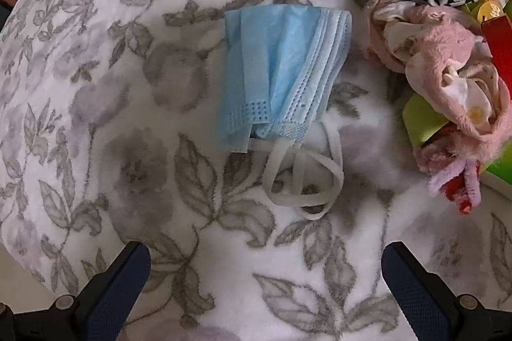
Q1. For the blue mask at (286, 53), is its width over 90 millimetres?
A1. No

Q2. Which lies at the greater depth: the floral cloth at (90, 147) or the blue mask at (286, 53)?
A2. The floral cloth

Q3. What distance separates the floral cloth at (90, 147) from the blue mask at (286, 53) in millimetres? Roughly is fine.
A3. 158 millimetres

